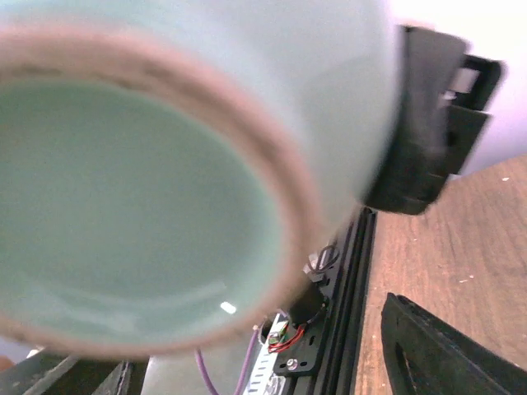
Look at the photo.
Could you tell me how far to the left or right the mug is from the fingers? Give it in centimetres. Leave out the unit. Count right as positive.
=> -0.9
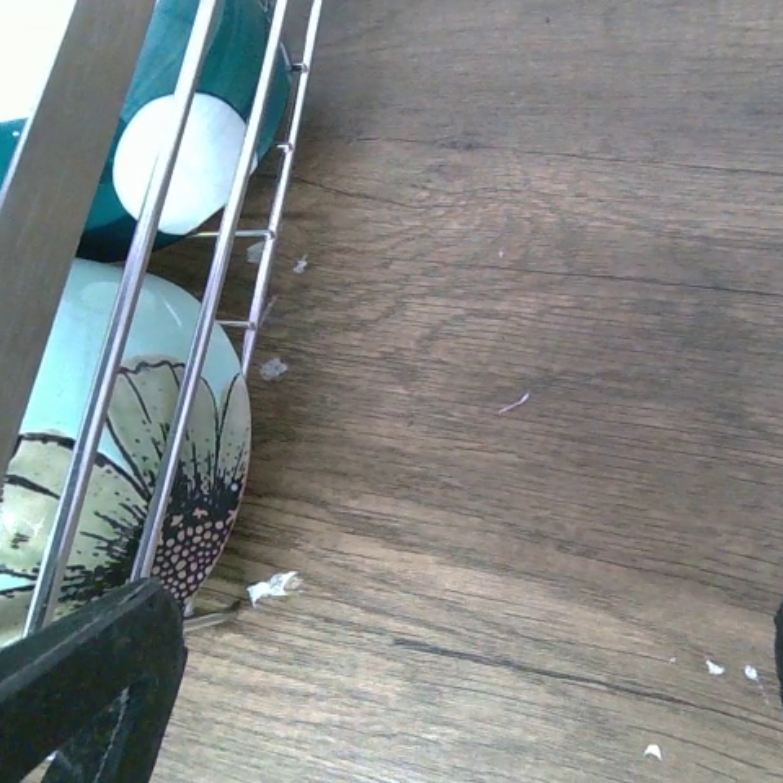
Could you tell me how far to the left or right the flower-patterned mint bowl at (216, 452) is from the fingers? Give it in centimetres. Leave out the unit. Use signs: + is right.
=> -6.4
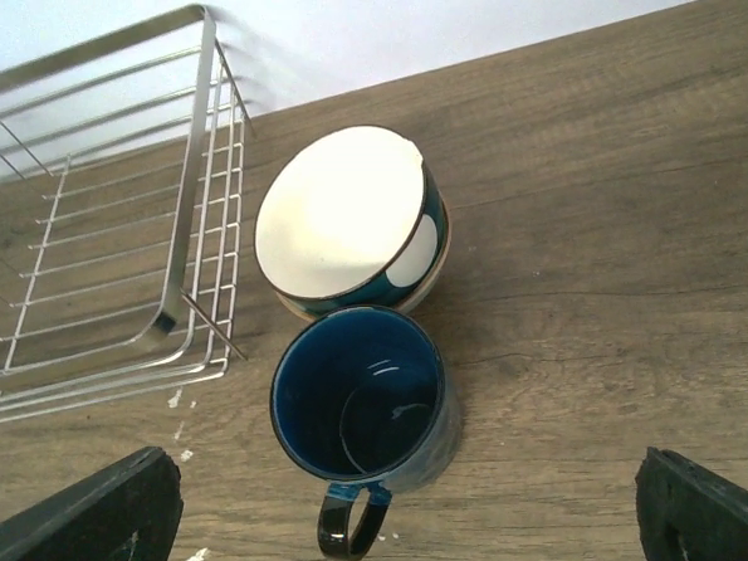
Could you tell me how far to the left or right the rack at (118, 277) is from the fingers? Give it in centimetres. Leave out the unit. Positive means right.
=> -25.7
